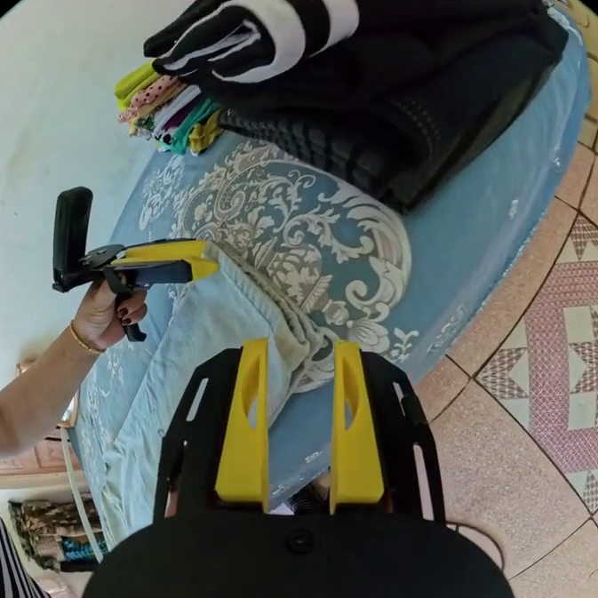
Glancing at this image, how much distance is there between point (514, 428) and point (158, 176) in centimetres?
147.6

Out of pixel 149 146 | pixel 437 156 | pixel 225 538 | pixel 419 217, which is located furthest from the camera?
pixel 149 146

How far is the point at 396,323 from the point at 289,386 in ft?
0.468

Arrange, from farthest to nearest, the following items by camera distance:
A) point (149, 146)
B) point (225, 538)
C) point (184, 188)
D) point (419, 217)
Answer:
point (149, 146) → point (184, 188) → point (419, 217) → point (225, 538)

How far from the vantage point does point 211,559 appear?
3.0 centimetres

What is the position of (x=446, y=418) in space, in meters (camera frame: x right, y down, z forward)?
(0.518, 0.386, 0.704)

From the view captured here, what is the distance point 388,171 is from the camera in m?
0.193

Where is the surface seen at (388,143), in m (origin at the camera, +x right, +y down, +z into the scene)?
(0.072, -0.130, 0.181)

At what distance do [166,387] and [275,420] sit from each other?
28.0cm

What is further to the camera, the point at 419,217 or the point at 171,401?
the point at 171,401

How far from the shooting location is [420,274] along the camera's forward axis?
10.19 inches

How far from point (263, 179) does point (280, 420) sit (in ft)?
1.252

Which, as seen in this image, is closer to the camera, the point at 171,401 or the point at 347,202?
the point at 347,202

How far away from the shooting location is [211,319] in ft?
1.267

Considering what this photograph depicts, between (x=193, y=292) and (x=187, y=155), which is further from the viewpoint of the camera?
(x=187, y=155)

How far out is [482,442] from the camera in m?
0.609

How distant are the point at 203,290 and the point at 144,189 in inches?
27.99

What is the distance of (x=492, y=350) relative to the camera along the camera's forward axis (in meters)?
0.689

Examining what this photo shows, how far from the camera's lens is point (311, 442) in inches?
12.14

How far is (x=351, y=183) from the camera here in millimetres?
276

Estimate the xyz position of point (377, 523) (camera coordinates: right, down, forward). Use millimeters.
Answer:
(18, 48, 38)

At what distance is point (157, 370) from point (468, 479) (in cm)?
101.7

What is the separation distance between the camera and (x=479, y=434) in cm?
62.5
